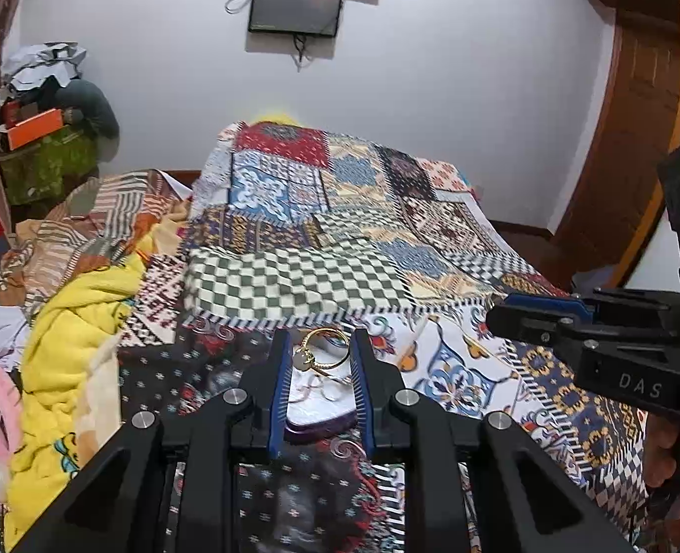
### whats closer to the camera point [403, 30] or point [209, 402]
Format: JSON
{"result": "point [209, 402]"}

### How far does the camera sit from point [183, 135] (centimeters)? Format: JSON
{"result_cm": 128}

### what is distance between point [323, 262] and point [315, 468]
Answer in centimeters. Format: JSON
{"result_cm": 24}

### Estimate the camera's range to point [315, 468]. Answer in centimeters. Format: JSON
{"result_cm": 20}

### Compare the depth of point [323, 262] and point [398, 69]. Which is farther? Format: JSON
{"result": "point [398, 69]"}

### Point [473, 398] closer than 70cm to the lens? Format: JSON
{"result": true}

